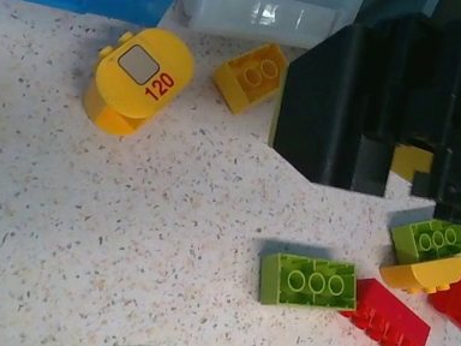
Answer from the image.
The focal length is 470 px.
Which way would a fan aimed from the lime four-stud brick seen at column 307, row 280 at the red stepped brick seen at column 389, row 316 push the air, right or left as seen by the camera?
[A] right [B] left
A
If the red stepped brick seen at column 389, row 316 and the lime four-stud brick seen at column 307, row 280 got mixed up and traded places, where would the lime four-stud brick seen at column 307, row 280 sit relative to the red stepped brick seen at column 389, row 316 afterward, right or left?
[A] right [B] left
A
